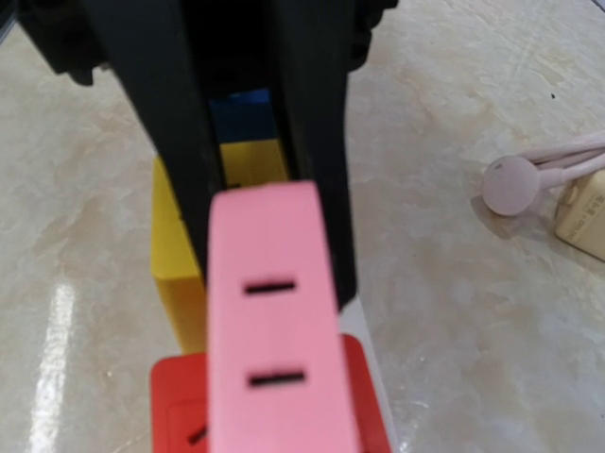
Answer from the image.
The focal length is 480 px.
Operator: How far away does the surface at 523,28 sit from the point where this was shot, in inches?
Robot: 18.9 in
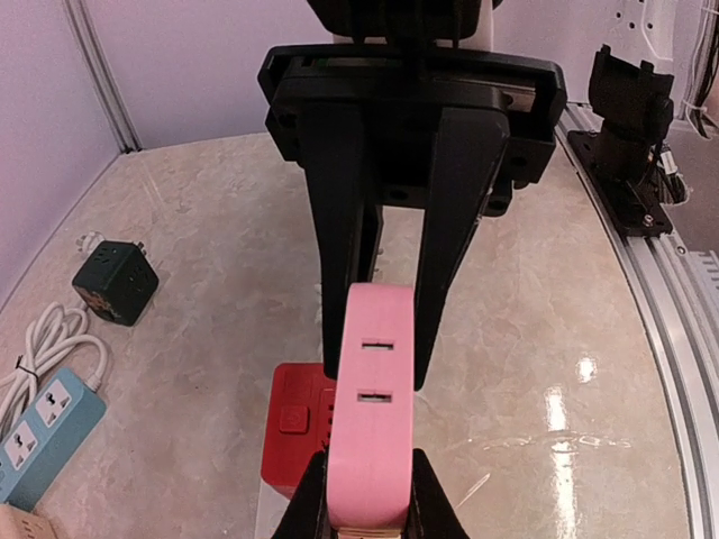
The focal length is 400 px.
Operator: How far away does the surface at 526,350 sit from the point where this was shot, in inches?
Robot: 10.6 in
